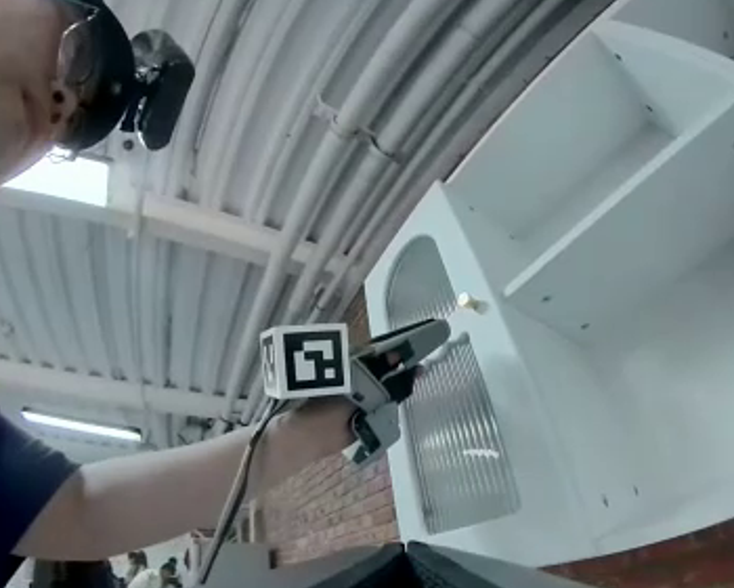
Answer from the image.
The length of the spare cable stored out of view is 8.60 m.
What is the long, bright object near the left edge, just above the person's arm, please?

A ceiling light

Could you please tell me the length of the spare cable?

8.60 m

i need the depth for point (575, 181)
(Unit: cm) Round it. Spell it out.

Sixty centimetres.

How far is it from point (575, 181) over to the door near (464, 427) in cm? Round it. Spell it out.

Fifty-seven centimetres.

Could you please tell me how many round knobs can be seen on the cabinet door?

There is one round knob on the cabinet door.

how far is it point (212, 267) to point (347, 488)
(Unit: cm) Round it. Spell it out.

One hundred forty-nine centimetres.

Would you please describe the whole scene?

A person wearing head-mounted gear reaches a hand-held gripper toward a white piece of furniture with open shelves. The room has a pale corrugated ceiling with pipes and a brick wall. A few people can be seen in the background at the bottom left.

